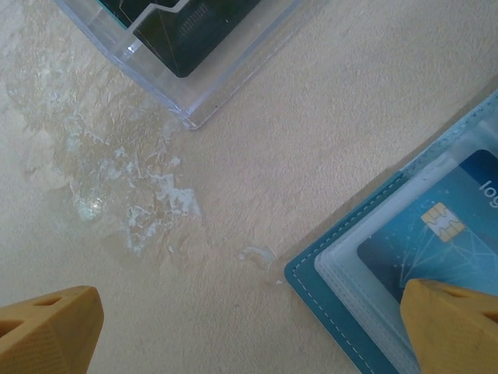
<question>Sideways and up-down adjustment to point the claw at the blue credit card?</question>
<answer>You'd go 0.063 m to the right and 0.013 m up.</answer>
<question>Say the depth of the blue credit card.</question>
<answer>About 0.098 m.</answer>
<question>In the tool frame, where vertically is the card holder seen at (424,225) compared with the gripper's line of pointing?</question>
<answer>Approximately 0.016 m up.</answer>
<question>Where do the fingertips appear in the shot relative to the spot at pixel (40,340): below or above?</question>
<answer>In the shot, the fingertips are above the spot at pixel (40,340).</answer>
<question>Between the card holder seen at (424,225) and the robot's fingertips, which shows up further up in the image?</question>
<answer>In the image, the card holder seen at (424,225) appears further up.</answer>
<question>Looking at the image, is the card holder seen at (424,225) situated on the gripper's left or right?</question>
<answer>Confirmed: right.</answer>
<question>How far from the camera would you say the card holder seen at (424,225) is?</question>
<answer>It's roughly 0.100 m from the lens.</answer>
